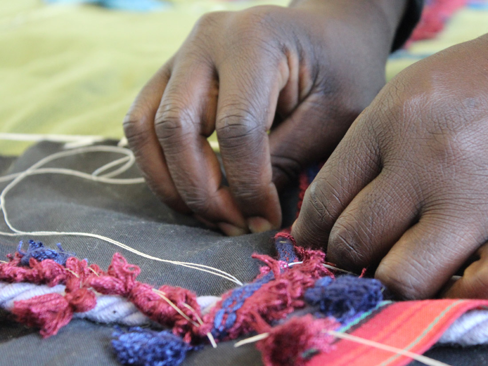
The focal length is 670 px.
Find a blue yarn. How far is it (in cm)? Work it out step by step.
Location: (344, 296)
Edge pixels: (305, 297), (382, 293)
Size in pixels = √((382 - 305)² + (297 - 293)²) = 77 px
True size ≈ 2.6 cm
Distance = focal length · true size / size in pixels = 670 · 2.6 / 77 = 22.6 cm
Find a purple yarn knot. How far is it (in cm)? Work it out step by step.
Location: (43, 253)
Edge pixels: (17, 250), (74, 255)
Size in pixels = √((74 - 17)² + (255 - 250)²) = 57 px
True size ≈ 2.2 cm
Distance = focal length · true size / size in pixels = 670 · 2.2 / 57 = 25.9 cm
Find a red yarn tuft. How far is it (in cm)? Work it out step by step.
Location: (148, 297)
Edge pixels: (92, 276), (196, 321)
Size in pixels = √((196 - 92)² + (321 - 276)²) = 113 px
True size ≈ 4.1 cm
Distance = focal length · true size / size in pixels = 670 · 4.1 / 113 = 24.3 cm
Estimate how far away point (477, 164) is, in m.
0.24
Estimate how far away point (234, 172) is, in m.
0.31
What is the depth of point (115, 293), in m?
0.24
